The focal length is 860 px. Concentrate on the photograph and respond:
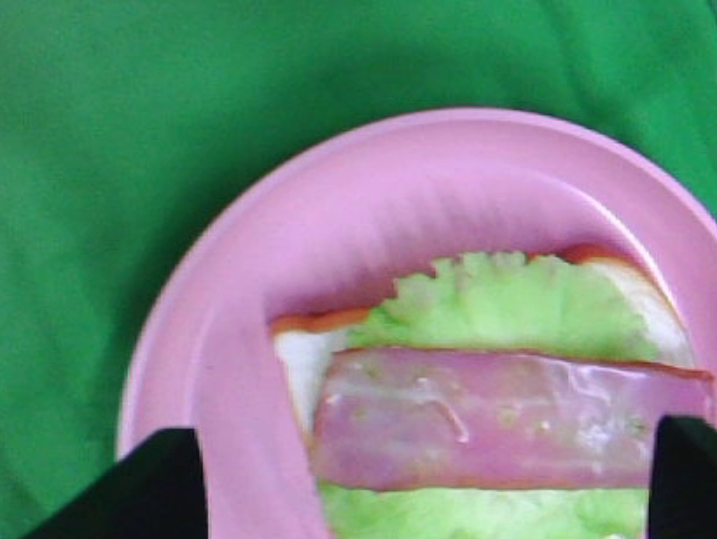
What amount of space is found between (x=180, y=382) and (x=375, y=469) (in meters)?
0.063

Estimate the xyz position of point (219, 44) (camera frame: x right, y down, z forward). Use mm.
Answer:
(-42, -69, 268)

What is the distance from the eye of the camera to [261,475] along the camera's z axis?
28.1 cm

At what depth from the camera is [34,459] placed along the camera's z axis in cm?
27.3

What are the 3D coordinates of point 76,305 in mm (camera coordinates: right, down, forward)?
(-85, 11, 270)

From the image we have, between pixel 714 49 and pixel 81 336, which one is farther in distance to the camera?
pixel 714 49

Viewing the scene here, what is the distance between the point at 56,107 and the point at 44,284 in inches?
2.07

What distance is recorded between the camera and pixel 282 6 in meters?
0.269

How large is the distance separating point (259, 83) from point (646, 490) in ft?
0.592

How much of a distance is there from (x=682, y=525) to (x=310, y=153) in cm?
16.0

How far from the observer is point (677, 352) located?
276 mm

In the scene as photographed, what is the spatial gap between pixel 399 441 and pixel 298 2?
138 mm

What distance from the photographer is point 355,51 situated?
0.274 meters

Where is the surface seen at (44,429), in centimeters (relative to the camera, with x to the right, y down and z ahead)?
(-9.5, 4.8, 27.3)

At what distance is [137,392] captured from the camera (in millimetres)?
248

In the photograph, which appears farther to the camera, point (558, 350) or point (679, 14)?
point (679, 14)

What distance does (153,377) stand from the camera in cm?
25.2

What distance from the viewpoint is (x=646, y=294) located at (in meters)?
0.274

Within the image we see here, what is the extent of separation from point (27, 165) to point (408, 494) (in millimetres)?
150

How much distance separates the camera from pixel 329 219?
0.882 feet
